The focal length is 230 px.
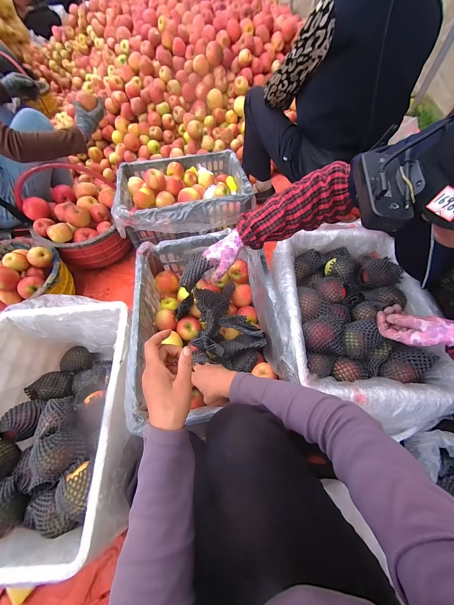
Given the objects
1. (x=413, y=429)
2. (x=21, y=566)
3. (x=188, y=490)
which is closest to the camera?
(x=188, y=490)

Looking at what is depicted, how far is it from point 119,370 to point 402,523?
498 millimetres

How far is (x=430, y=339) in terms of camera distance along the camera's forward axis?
417 mm

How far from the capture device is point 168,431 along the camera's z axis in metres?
0.263

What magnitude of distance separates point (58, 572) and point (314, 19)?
133.7cm

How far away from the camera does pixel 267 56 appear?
1.282 m

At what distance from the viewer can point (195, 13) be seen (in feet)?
4.645

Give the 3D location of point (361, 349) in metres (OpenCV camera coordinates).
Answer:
(0.314, 0.111, 0.520)

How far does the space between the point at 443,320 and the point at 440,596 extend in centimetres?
38.9

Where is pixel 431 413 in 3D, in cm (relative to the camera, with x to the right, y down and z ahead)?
(39.7, 21.6, 43.2)

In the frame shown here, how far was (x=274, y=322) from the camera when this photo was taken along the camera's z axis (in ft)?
1.786

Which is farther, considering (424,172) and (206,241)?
(206,241)

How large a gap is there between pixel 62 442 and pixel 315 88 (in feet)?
3.775

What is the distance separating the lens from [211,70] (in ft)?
4.189

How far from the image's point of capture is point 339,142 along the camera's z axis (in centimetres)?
73.4

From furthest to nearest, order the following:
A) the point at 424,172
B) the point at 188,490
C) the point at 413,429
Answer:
the point at 413,429, the point at 188,490, the point at 424,172

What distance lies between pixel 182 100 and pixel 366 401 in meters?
1.734

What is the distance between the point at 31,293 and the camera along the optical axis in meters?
0.752

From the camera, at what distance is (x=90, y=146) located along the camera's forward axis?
1.412 metres

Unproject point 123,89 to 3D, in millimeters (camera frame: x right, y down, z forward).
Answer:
(-602, -1242, 1321)

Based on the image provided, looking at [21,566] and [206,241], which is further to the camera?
[206,241]

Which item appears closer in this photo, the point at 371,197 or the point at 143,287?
the point at 371,197

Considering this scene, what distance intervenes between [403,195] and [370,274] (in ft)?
1.329
